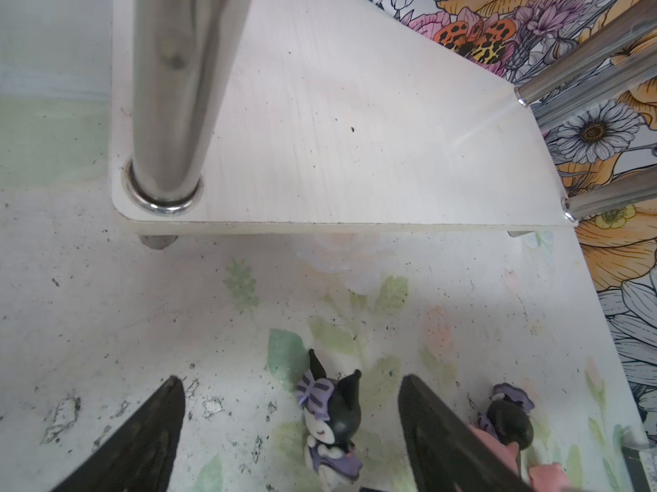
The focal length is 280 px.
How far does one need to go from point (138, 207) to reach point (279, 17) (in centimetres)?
15.7

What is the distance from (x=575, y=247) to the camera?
56.7 centimetres

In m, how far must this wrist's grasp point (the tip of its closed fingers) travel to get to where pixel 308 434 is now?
0.11

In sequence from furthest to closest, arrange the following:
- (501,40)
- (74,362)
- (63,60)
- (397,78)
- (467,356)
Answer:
(501,40)
(467,356)
(397,78)
(63,60)
(74,362)

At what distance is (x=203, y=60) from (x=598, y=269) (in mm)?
812

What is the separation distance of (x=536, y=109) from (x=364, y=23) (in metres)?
0.67

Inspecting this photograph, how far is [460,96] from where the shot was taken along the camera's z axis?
12.06 inches

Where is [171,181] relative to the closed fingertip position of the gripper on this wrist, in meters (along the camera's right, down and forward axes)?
(-0.046, -0.070, 0.001)

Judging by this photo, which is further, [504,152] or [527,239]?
[527,239]

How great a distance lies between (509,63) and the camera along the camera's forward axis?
0.58 meters

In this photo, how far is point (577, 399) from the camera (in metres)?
0.41

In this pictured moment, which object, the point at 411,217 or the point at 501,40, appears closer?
the point at 411,217

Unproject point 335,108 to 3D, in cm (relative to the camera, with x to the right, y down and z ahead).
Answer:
(0.4, -8.7, 18.6)

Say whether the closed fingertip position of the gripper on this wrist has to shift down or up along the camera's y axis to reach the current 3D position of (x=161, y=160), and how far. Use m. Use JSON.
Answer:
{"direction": "up", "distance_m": 0.074}

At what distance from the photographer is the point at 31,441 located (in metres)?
0.11

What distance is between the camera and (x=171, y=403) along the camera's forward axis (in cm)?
8.1

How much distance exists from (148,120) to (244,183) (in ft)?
0.20

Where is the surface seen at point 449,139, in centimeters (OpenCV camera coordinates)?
(10.8, -9.1, 26.5)

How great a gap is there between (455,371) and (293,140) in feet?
0.83

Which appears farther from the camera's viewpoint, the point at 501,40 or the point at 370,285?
the point at 501,40

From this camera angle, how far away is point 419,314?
278mm

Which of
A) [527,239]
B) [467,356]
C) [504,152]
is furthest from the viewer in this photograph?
[527,239]

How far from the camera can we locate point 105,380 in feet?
0.43

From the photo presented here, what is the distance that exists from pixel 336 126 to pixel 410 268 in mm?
161

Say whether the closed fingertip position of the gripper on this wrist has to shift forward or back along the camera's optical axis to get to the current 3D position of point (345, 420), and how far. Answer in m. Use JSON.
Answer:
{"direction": "forward", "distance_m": 0.068}

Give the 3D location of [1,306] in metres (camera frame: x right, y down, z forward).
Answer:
(-0.155, 0.027, 0.113)

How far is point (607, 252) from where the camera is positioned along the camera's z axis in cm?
62.6
